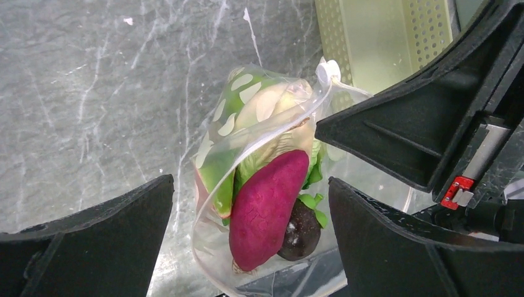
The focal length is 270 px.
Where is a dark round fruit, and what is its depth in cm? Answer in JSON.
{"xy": [303, 231], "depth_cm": 24.7}
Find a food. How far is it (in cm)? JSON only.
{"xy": [268, 193], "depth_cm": 22.0}
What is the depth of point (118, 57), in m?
0.379
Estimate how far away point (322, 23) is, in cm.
45.1
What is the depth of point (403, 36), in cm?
51.8
